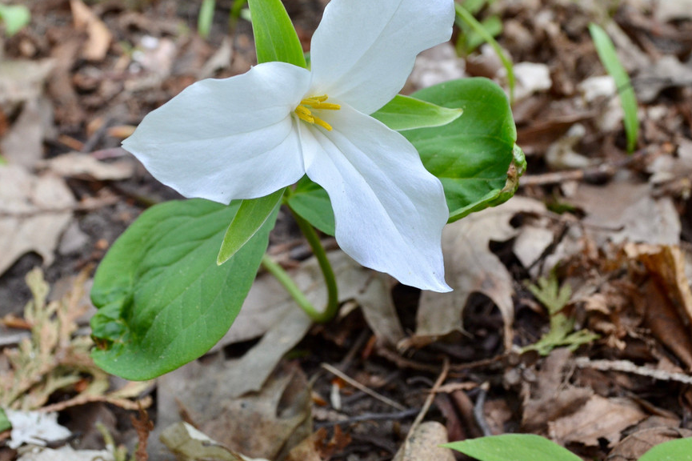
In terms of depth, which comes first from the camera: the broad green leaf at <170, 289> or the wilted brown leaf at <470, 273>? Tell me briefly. The broad green leaf, by the look of it.
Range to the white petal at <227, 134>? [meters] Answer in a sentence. That's 0.183 metres.
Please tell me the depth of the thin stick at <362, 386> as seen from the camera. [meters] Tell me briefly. 0.261 metres or so.
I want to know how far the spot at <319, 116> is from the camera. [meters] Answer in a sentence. It's 0.213 metres away.
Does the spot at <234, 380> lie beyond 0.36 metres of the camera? Nope.
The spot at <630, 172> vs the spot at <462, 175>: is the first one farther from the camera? Yep.
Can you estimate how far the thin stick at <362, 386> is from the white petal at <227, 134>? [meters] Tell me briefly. Estimated: 0.127 metres.
